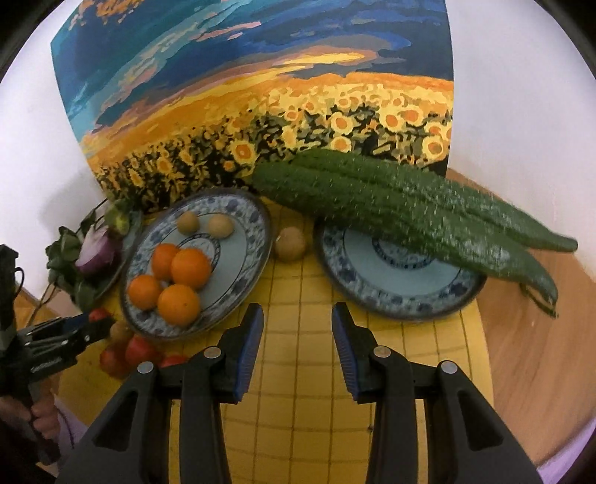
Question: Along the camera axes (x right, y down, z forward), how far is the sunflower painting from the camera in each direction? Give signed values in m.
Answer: (-0.125, -0.159, 0.170)

